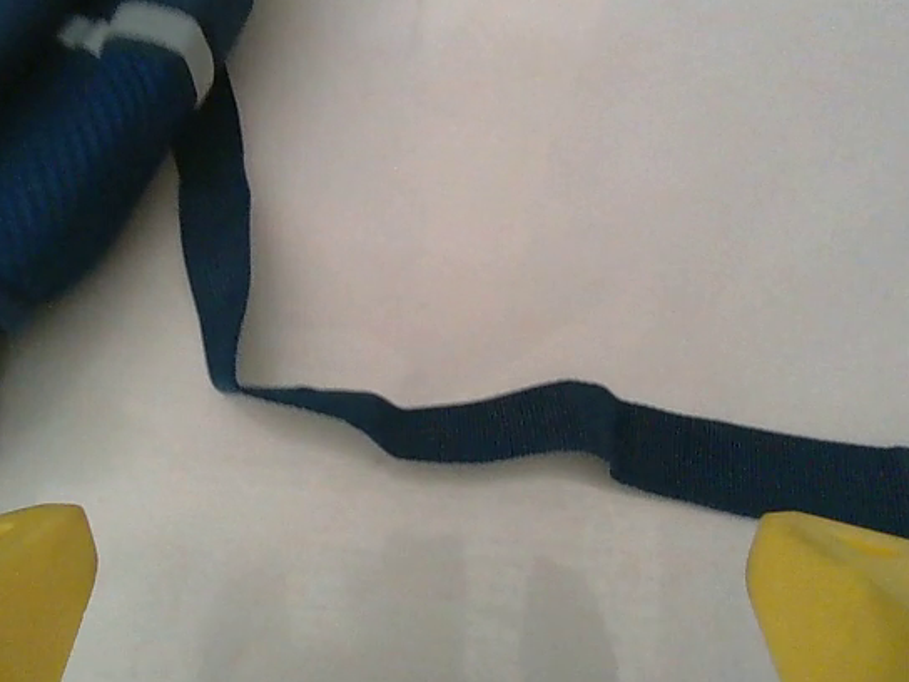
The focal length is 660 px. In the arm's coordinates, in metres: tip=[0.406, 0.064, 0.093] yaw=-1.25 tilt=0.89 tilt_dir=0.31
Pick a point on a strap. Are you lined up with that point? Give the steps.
Strap: at (717, 465)
Where the gripper would land if it went straight down: (412, 567)
Gap right in the image ≈ 0.082 m
Gap up in the image ≈ 0.027 m
Image right, in the arm's axes = (cos(yaw), sin(yaw)) = (cos(-1.25), sin(-1.25)) = (0.315, -0.949)
Image up, in the arm's axes = (-sin(yaw), cos(yaw)) = (0.949, 0.315)
Move = gap right × image right + gap up × image up = 0.082 × (0.315, -0.949) + 0.027 × (0.949, 0.315) = (0.051, -0.069) m
New position = tip + move = (0.406, 0.064) + (0.051, -0.069) = (0.457, -0.005) m
Length of the move = √(0.051² + (-0.069)²) = 0.086 m
Lined up (within 0.02 m)? 0.086 ≥ 0.02, so no
